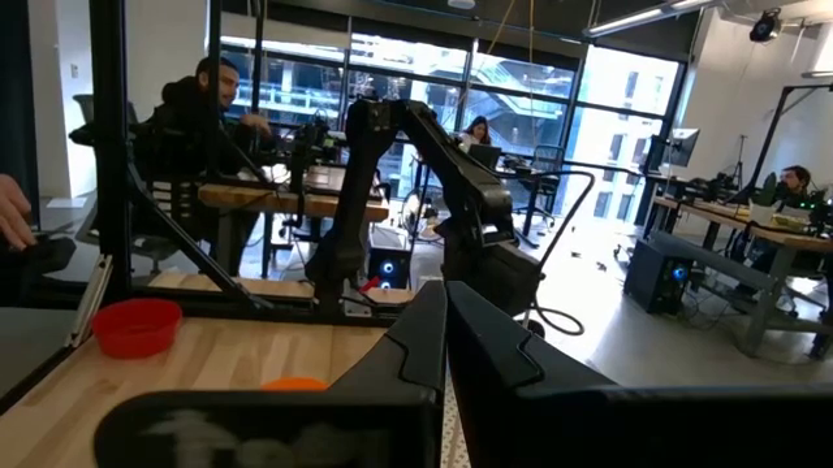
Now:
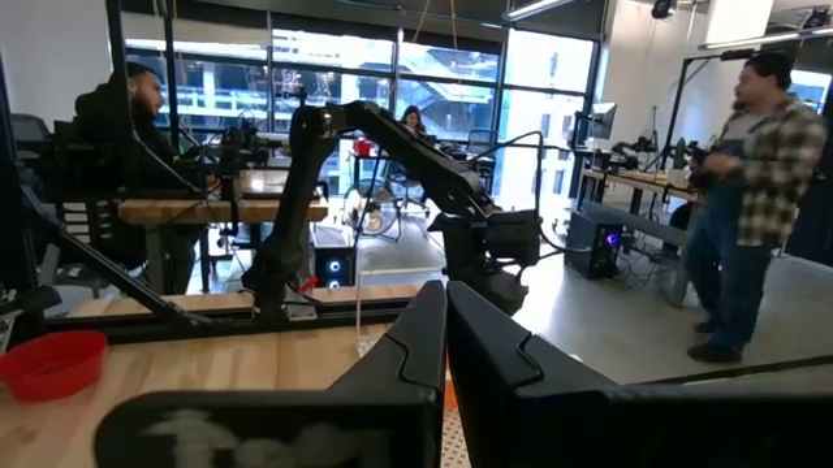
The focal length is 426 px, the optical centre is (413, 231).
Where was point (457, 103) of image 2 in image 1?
[526, 117]
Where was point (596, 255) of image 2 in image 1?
[660, 288]
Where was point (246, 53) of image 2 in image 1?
[324, 55]
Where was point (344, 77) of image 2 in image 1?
[414, 83]
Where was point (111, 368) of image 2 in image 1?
[182, 338]
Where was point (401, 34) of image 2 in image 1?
[476, 44]
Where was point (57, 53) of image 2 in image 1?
[161, 46]
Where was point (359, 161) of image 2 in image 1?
[422, 167]
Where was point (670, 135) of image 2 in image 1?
[759, 168]
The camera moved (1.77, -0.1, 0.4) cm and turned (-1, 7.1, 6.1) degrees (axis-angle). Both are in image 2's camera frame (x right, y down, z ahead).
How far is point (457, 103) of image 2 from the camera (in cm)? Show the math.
Match in image 1: (526, 117)
Lens distortion: small
Without the rotation = (526, 117) rotated by (1, -7.1, -6.1) degrees = (459, 103)
Shift in x = 459 − 457 = 2 px, too small to triangulate
Depth ≈ 493.3 cm
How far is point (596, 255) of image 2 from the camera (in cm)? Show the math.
Match in image 1: (660, 288)
Lens distortion: small
Without the rotation = (660, 288) rotated by (1, -7.1, -6.1) degrees = (597, 255)
Shift in x = 597 − 596 = 1 px, too small to triangulate
Depth ≈ 353.3 cm
